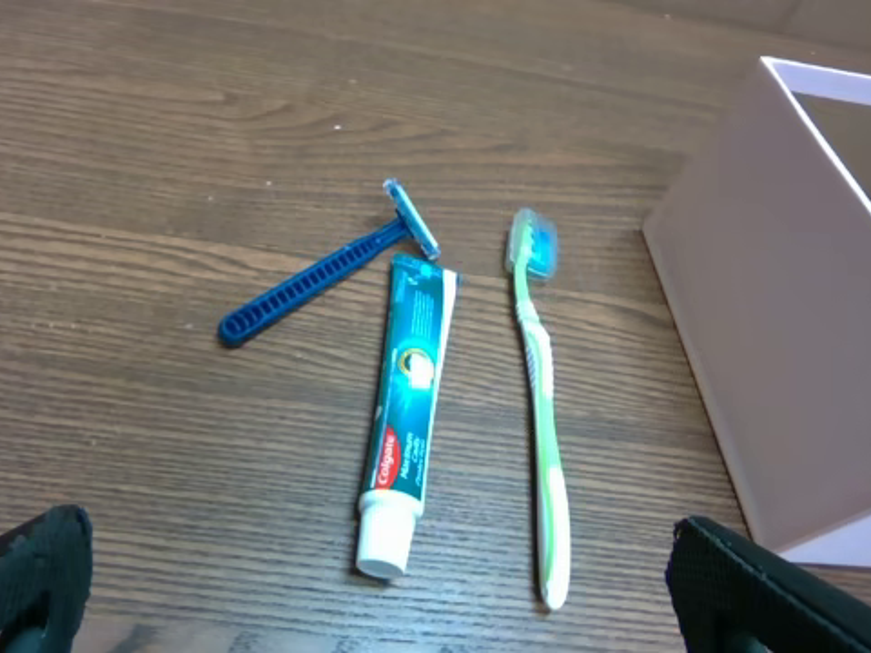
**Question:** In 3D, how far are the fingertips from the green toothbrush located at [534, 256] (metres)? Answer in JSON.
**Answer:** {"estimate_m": 0.227}

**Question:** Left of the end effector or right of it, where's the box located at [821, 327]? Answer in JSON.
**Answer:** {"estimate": "right"}

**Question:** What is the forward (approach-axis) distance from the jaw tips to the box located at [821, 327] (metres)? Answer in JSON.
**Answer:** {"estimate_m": 0.117}

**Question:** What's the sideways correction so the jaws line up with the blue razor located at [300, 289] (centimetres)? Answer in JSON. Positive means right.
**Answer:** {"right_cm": -3.8}

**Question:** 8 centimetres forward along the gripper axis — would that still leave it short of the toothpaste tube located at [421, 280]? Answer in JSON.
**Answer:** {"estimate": true}

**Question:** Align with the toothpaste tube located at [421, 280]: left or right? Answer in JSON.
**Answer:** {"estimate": "right"}

